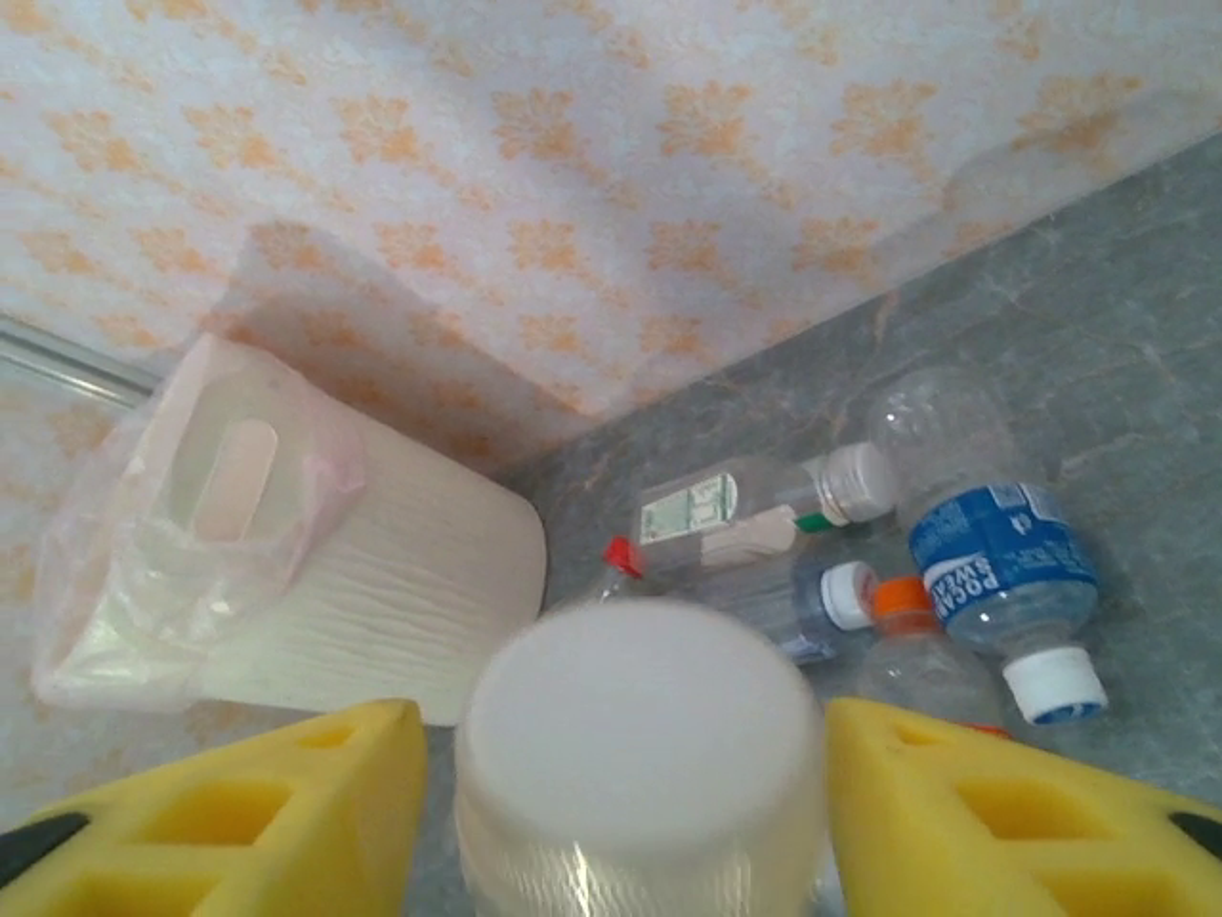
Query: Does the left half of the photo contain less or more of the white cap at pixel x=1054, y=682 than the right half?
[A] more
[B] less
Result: B
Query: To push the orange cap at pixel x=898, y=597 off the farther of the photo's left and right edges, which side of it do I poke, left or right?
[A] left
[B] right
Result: B
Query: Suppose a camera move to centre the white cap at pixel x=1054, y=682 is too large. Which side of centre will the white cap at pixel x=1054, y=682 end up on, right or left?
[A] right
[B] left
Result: B
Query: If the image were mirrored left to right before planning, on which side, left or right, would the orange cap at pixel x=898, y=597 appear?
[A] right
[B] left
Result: B
